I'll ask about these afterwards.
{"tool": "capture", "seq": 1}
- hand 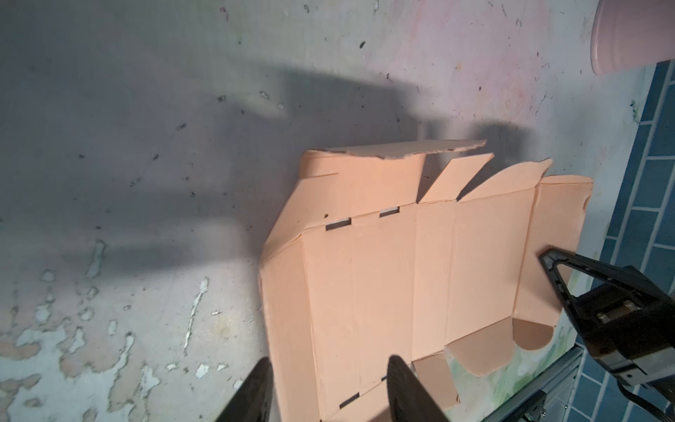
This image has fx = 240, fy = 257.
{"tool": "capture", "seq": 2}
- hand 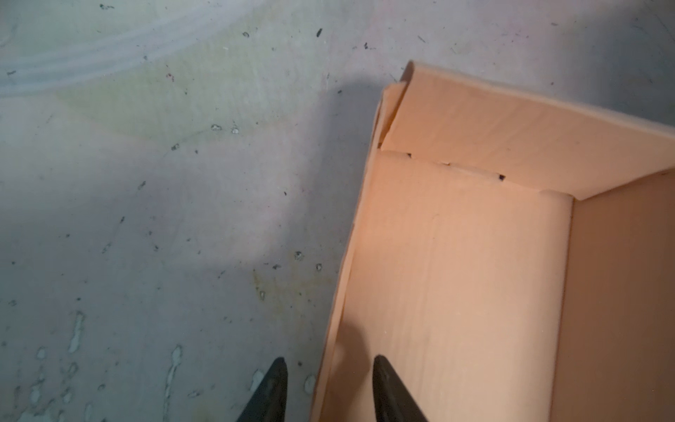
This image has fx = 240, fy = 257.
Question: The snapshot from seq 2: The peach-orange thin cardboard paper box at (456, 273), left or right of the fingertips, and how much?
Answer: right: 2.4 inches

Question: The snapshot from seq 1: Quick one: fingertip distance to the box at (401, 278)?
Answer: 4.8 inches

